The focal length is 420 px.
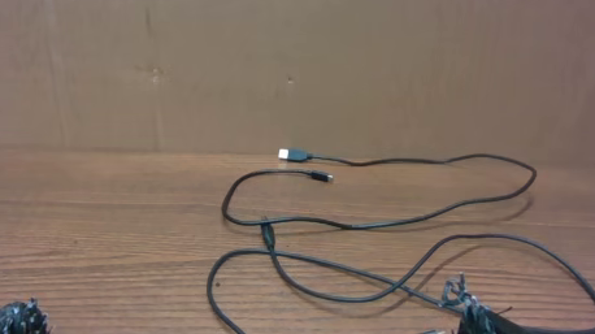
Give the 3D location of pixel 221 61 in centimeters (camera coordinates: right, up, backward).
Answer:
(-10.7, 14.7, -58.1)

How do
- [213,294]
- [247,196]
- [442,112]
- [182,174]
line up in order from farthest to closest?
[442,112] > [182,174] > [247,196] > [213,294]

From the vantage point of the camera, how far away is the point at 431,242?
454mm

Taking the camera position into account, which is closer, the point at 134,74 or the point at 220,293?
the point at 220,293

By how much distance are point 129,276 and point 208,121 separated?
11.67 inches

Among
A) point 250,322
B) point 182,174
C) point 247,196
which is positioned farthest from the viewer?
point 182,174

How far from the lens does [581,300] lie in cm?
38.7

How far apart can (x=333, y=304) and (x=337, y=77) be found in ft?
1.112

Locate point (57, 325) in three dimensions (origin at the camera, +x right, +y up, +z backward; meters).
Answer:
(-0.189, -0.125, -0.312)

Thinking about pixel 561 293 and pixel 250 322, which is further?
pixel 561 293

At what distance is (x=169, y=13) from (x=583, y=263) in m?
0.553

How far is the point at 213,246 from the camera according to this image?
1.385 feet

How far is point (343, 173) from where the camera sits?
0.593 meters

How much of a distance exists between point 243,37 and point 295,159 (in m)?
0.184

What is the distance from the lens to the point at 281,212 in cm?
48.9

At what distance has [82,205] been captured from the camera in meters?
0.473

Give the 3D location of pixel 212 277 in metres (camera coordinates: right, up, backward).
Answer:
(-0.078, -0.101, -0.377)

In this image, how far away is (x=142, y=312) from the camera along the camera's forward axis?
332 mm

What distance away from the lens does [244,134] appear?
62.5 centimetres

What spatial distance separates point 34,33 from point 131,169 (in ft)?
0.772

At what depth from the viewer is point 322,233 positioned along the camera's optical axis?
456mm

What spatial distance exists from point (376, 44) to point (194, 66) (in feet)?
0.823

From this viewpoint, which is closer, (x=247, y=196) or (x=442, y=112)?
(x=247, y=196)
